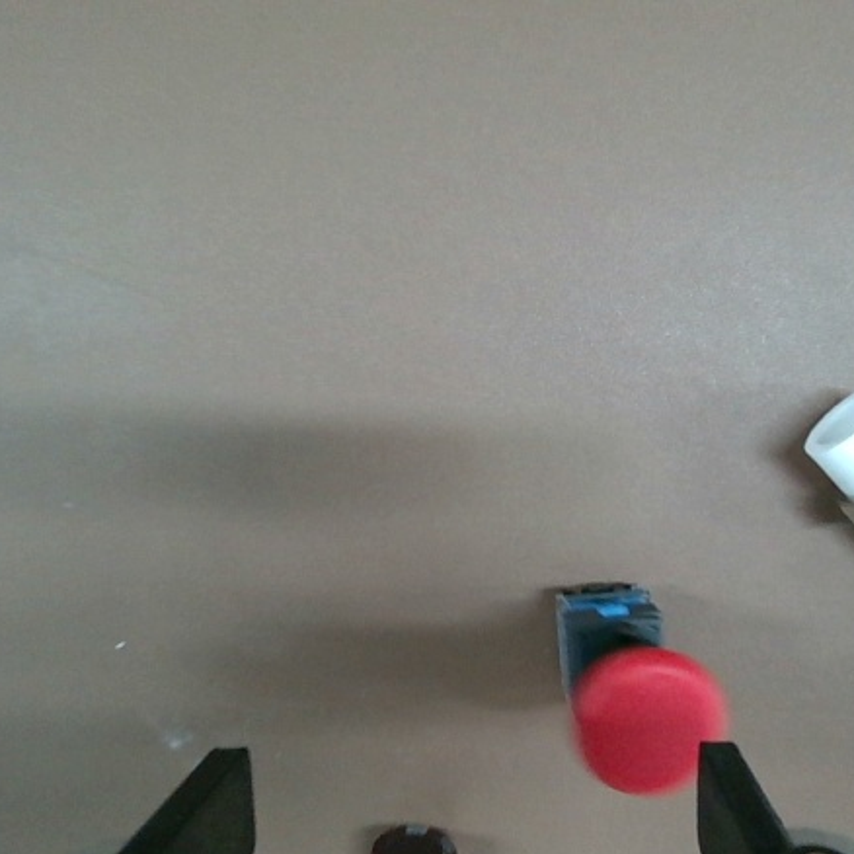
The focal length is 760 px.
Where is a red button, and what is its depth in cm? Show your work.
Location: (648, 702)
Opposite edges: (576, 720), (728, 720)
Apparent span = 728 - 576 = 152 px
Actual span: about 4.1 cm
Distance from the camera = focal length * actual span / apparent span = 760 * 4.1 / 152 = 20.5 cm
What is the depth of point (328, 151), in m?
0.239
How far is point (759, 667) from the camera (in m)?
0.265
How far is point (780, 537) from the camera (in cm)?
25.9
